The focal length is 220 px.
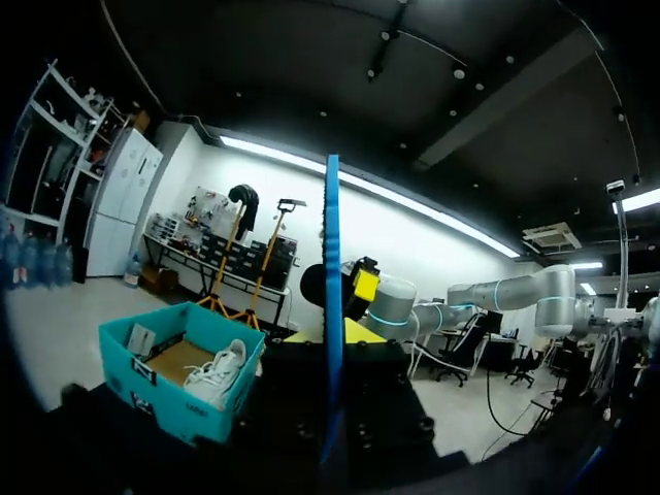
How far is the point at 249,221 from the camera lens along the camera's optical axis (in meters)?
2.455

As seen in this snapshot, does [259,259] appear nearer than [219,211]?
Yes

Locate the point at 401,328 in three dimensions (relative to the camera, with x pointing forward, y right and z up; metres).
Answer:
(0.427, 0.143, -0.186)

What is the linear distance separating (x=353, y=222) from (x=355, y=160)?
3.189 ft

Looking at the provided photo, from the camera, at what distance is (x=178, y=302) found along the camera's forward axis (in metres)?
2.408

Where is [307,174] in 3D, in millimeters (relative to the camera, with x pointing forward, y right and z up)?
(3322, -434, 1071)

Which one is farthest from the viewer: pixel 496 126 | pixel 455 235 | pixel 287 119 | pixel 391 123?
pixel 455 235

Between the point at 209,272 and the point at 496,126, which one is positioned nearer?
the point at 496,126

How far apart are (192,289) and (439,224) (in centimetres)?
427.1

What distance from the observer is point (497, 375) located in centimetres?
255.5

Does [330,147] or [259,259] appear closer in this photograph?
[259,259]

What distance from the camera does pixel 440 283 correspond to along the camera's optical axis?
11.070 feet

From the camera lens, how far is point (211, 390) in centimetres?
32.7

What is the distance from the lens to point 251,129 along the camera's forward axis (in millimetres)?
3046

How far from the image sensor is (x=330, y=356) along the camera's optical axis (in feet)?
0.243

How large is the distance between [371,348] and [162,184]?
366.1 cm

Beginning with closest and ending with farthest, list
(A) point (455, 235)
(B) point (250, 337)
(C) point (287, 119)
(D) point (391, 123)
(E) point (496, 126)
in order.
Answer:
(B) point (250, 337)
(E) point (496, 126)
(D) point (391, 123)
(C) point (287, 119)
(A) point (455, 235)

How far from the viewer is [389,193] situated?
310.2cm

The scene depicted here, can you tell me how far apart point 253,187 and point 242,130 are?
101.9 centimetres

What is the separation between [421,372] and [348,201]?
289.2 centimetres

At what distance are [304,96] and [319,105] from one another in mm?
270

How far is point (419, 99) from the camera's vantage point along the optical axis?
2.151 meters

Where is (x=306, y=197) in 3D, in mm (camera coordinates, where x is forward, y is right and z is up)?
(3255, -433, 683)
